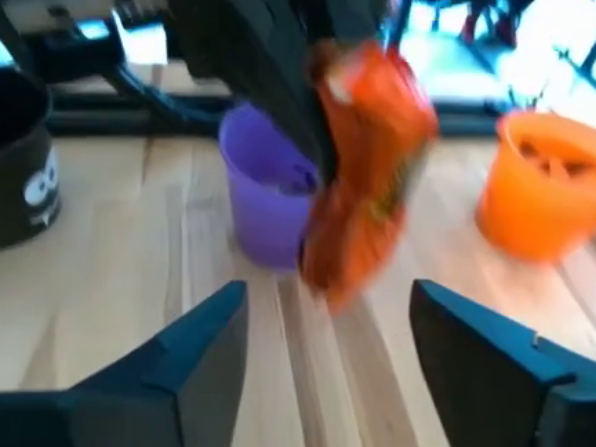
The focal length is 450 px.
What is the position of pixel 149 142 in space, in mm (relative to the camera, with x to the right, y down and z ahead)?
(-181, -99, 545)

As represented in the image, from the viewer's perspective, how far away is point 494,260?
19.46 inches

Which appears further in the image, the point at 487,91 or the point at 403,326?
the point at 487,91

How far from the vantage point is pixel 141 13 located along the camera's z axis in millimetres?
147

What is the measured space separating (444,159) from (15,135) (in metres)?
0.511

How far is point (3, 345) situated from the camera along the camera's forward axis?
350 mm

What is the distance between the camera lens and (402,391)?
1.227ft

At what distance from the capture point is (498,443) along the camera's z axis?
70 millimetres

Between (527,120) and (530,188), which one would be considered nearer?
(530,188)

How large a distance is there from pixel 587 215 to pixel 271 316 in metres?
0.318

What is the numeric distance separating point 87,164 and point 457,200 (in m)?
0.440

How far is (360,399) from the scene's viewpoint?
14.34 inches

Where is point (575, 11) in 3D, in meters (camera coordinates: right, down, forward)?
(1.968, -1.500, 3.147)

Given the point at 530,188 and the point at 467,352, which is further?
the point at 530,188

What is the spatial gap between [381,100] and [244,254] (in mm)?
352

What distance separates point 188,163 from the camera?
0.528 metres

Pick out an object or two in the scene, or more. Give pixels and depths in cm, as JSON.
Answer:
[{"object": "candy", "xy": [362, 167], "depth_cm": 11.7}]

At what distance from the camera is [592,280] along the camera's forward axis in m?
0.492
